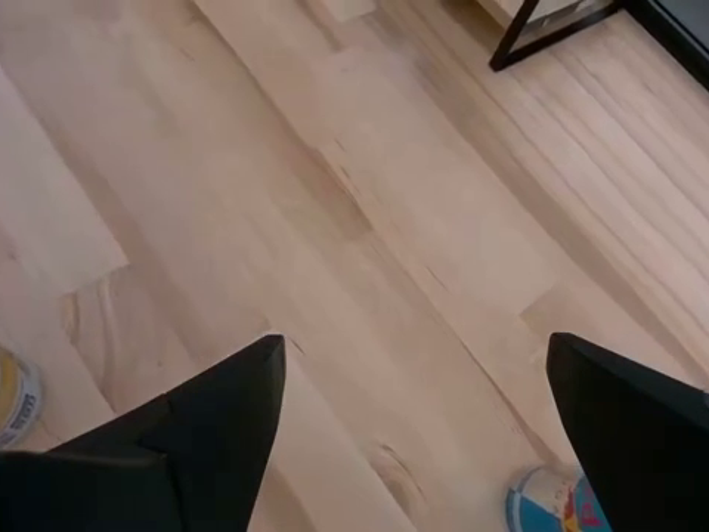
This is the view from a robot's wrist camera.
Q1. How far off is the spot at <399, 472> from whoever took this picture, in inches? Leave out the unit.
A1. 10.5

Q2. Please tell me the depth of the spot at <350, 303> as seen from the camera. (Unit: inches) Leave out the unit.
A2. 11.8

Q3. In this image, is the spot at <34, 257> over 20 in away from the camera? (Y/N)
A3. N.

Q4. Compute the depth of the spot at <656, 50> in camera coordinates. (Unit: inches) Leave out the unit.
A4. 18.3

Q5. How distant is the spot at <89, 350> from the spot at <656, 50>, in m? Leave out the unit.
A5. 0.556

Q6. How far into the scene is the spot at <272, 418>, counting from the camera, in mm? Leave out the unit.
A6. 96

